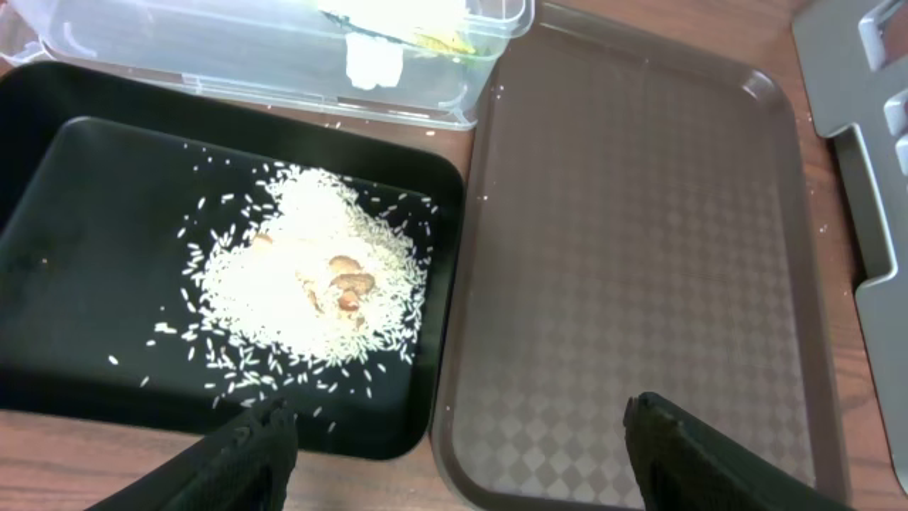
How far must the end effector travel sideways and vertically to aim directly at the black tray @ (x=108, y=136)?

Left 22.6 centimetres / up 1.2 centimetres

Ignoring left-right and up-down, how far ahead of the fingers along the gripper's pointing direction is the black tray @ (x=108, y=136)?

22.8 centimetres

